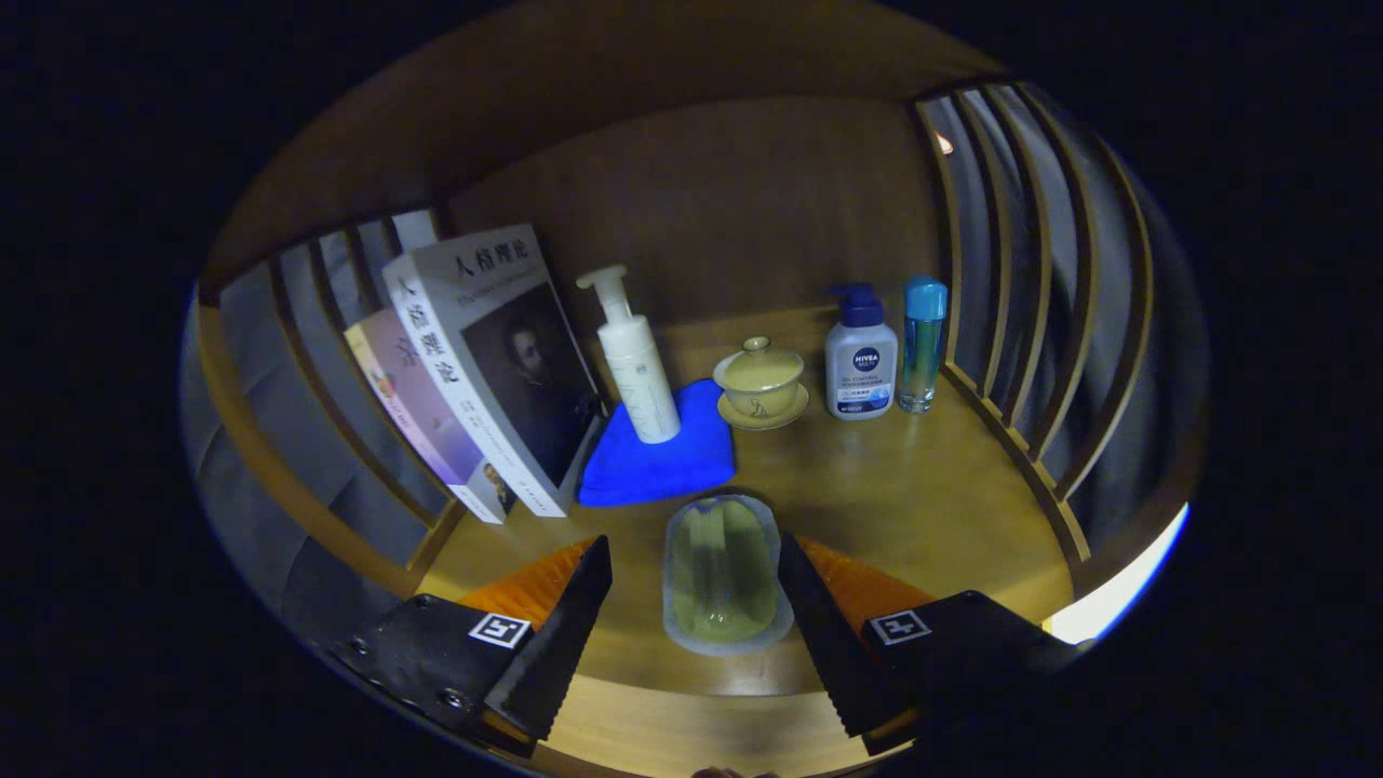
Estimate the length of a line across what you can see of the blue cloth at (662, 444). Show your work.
Real size ≈ 13.2 cm
Edge pixels: (588, 462), (729, 429)
Size in the image = √((729 − 588)² + (462 − 429)²) = 145 px
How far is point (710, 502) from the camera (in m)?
0.247
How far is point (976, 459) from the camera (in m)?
0.230
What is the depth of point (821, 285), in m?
0.326
